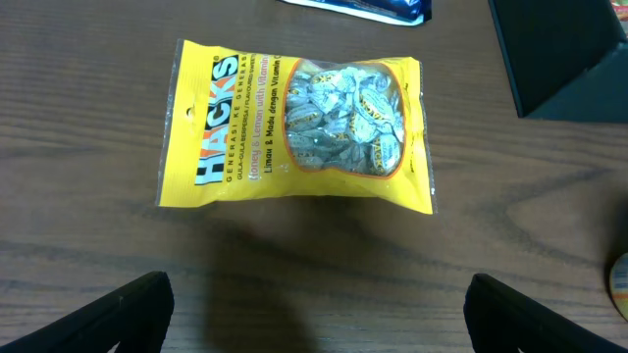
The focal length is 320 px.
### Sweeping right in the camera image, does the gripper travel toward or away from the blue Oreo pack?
toward

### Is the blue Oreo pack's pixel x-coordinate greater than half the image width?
yes

